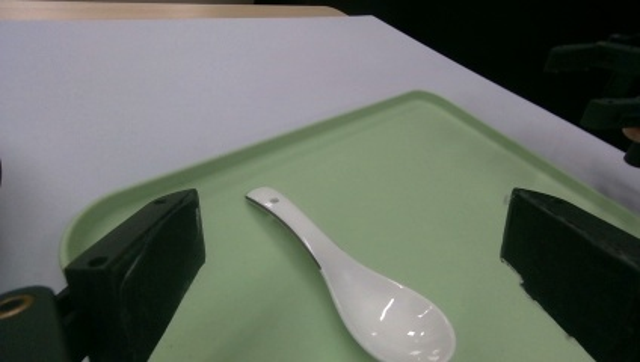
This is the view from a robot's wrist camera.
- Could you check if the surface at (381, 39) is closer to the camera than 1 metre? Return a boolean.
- true
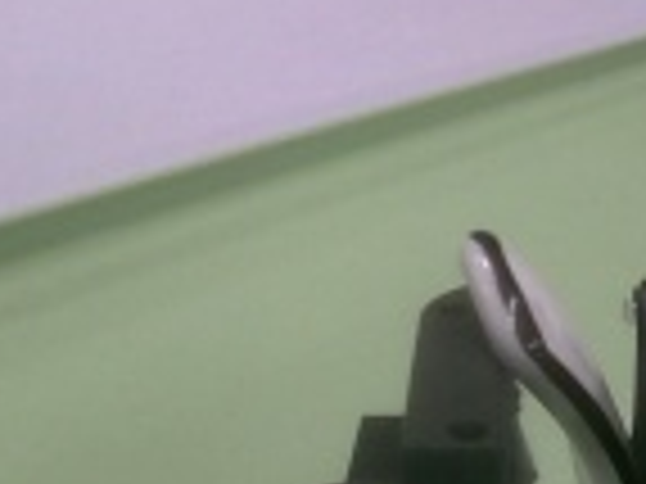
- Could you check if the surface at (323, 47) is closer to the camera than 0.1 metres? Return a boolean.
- false
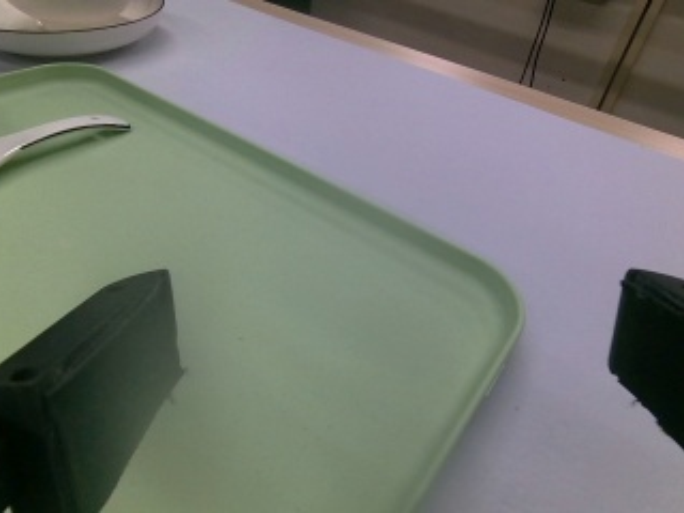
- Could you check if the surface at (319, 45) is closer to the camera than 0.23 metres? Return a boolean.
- false
